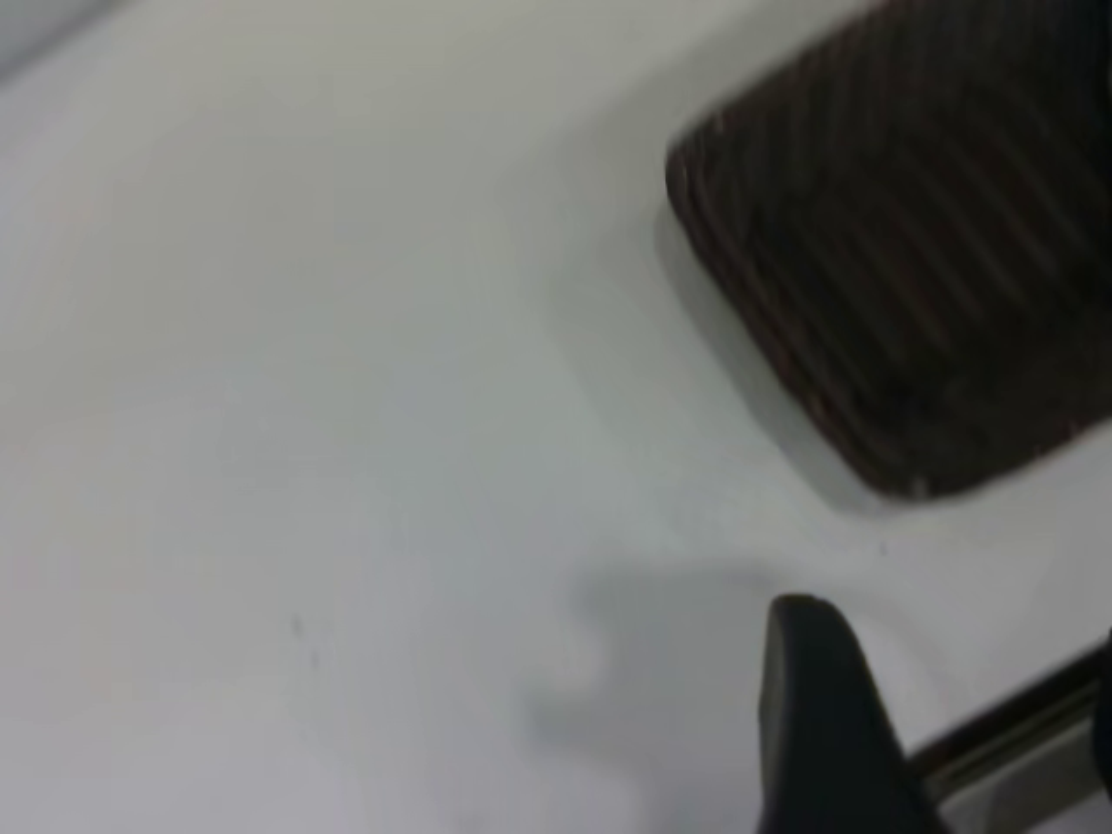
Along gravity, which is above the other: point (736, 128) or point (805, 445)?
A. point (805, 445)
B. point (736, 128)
B. point (736, 128)
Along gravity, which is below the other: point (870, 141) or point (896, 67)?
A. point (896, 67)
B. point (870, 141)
B. point (870, 141)
